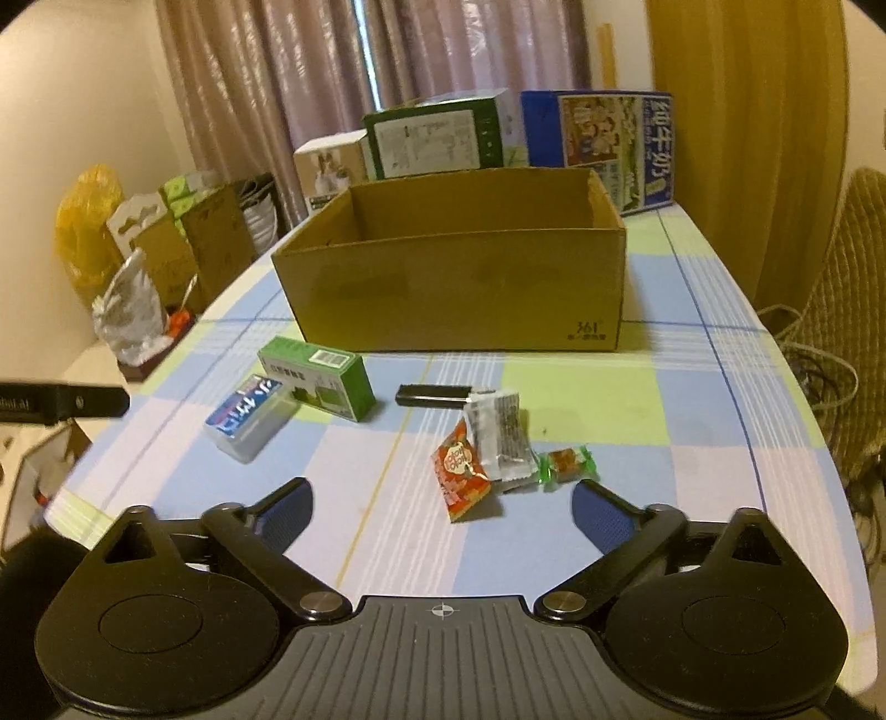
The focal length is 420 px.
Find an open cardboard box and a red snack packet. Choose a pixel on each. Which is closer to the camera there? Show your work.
Open cardboard box: at (460, 294), depth ~ 37.1 cm
Red snack packet: at (460, 477), depth ~ 27.6 cm
Compare the depths: 27.6 < 37.1
Closer to the camera: red snack packet
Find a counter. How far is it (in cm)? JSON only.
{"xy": [693, 399], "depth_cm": 32.1}
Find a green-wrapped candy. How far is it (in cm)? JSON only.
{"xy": [565, 463], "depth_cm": 28.1}
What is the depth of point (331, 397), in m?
0.359
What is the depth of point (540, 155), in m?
0.558
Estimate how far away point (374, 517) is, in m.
0.287
